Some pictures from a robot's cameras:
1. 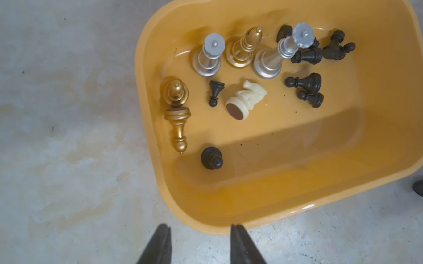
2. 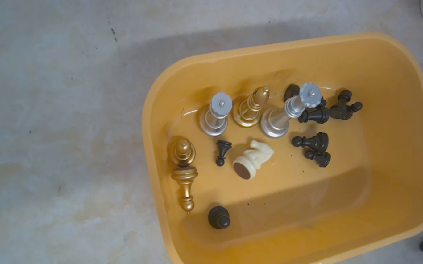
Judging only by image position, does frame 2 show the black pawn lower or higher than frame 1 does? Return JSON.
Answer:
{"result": "lower"}
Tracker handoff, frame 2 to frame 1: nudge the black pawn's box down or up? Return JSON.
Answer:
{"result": "up"}
